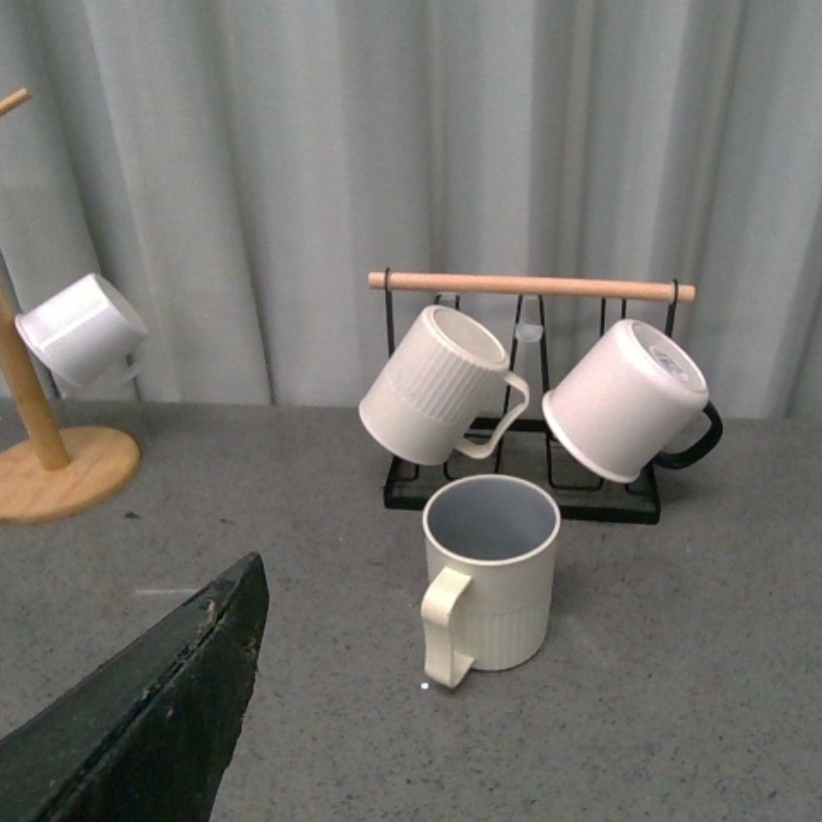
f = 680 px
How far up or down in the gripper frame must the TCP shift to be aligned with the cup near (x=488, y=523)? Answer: 8.7 inches down
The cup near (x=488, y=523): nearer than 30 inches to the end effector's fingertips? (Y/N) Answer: Y
